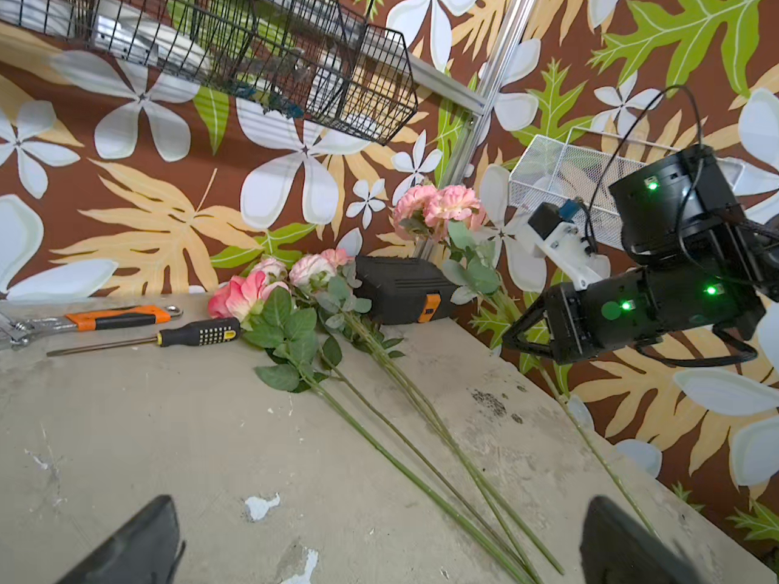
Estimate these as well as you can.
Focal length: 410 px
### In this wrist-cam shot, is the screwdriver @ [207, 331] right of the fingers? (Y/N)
N

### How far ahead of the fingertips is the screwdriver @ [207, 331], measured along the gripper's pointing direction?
Still 35.4 centimeters.

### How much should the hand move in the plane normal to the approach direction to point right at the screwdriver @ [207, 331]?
It's 20.7 centimeters left and 17.3 centimeters down.

